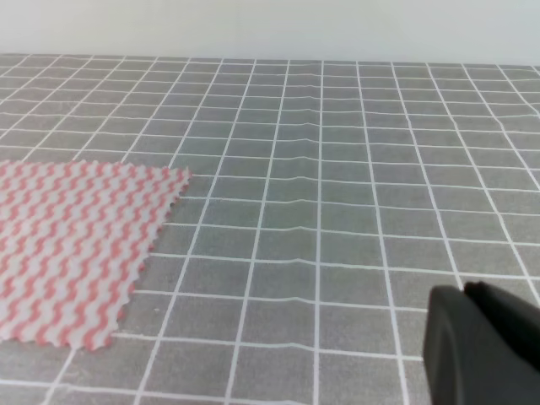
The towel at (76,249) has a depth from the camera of 38.7 cm.
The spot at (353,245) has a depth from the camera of 39.0 cm.
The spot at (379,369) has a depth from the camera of 29.4 cm.
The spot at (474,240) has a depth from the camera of 39.4 cm.
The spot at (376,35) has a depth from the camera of 71.5 cm.
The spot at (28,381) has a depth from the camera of 28.6 cm.
